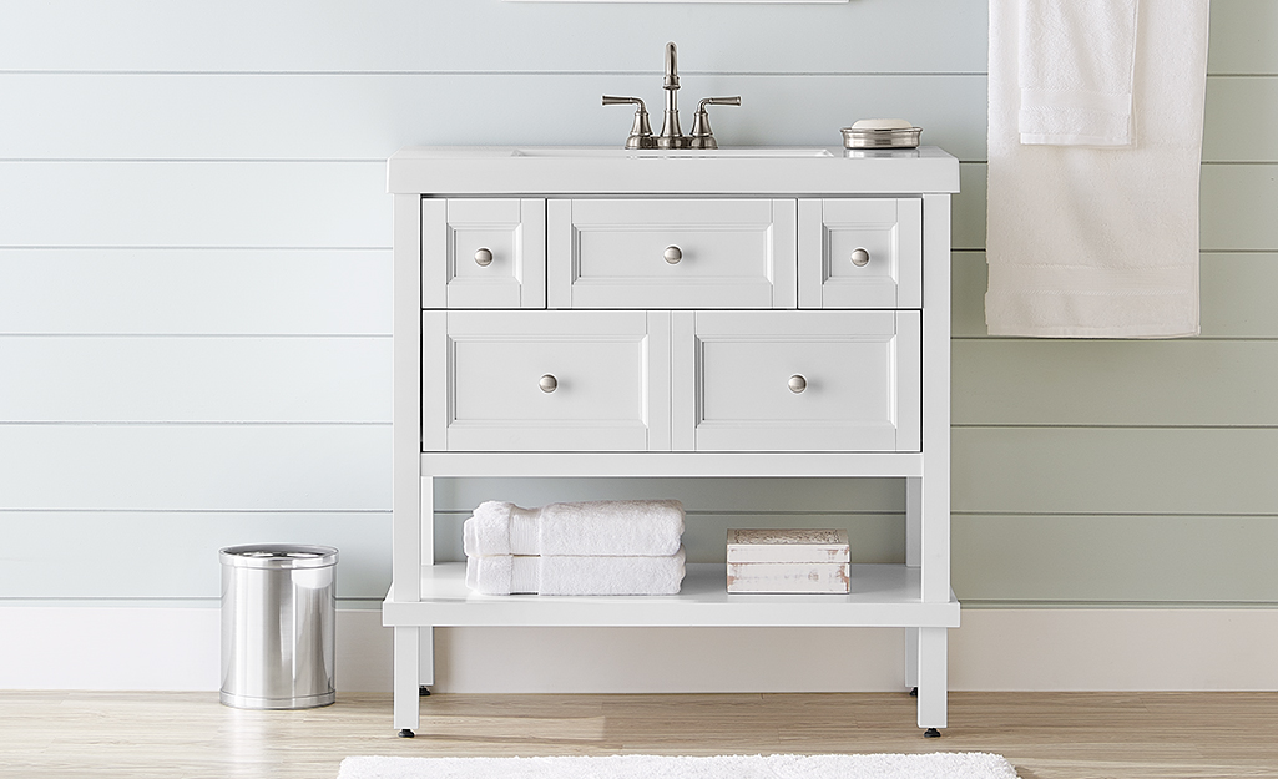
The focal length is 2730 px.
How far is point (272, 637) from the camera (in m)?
4.69
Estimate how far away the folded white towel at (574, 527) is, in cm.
451.0
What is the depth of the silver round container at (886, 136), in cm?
453.0
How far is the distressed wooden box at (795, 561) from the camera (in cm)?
452.4
